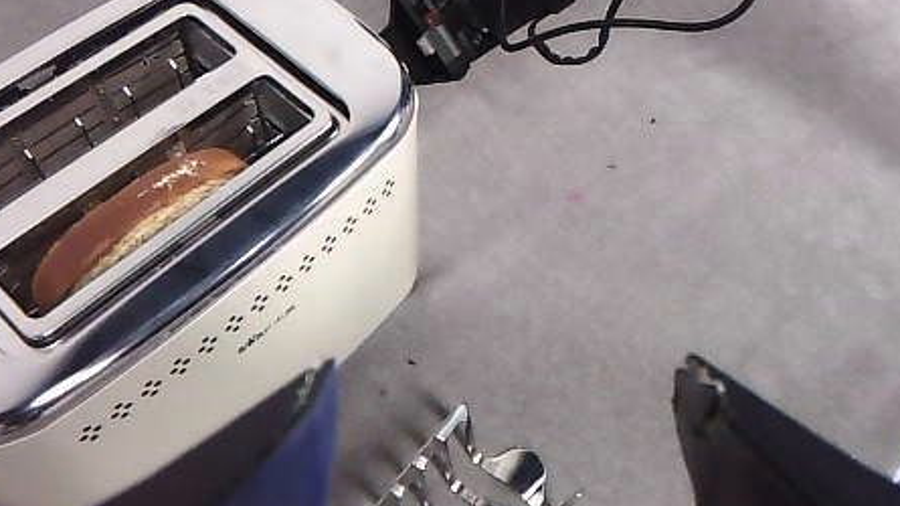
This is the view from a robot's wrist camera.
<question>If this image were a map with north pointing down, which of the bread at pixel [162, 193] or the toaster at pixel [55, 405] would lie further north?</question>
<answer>the toaster</answer>
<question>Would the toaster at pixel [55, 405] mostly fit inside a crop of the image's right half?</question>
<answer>no</answer>
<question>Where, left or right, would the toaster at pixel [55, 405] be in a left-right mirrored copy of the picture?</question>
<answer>right</answer>
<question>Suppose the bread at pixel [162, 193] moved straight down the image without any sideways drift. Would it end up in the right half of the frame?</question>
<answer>no</answer>
